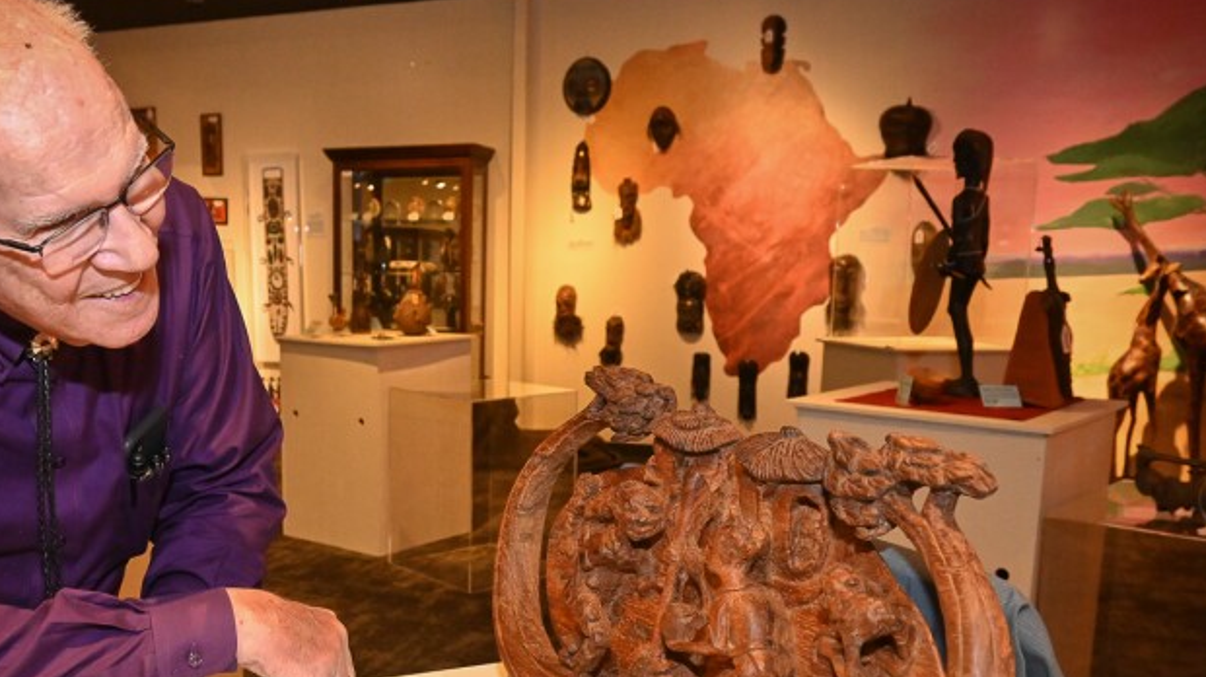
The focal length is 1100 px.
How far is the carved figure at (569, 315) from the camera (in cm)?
712.1
